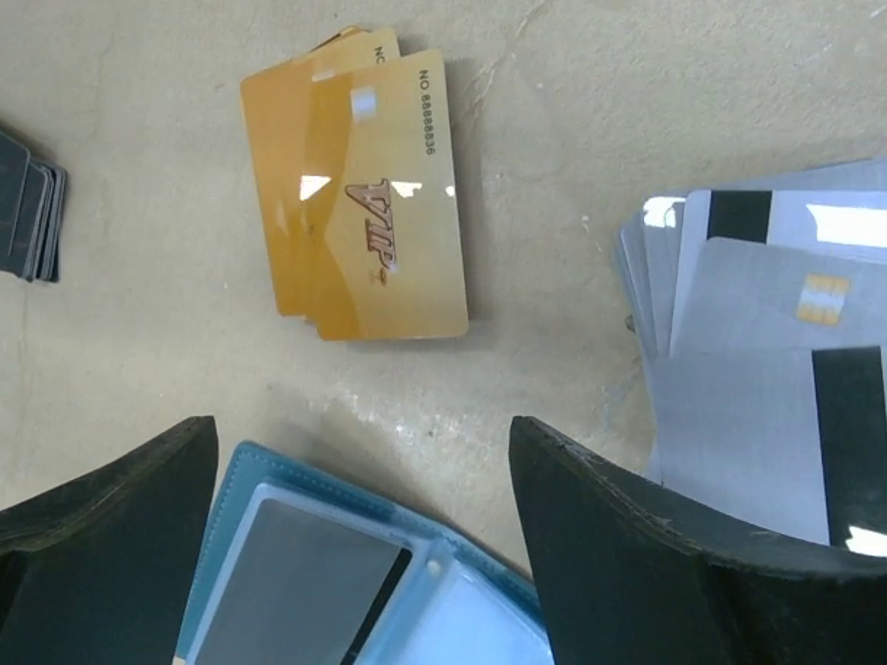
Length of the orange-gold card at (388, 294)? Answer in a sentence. I make the orange-gold card at (388, 294) about 8.5 centimetres.
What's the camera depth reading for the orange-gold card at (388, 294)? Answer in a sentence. It's 20.3 centimetres away.
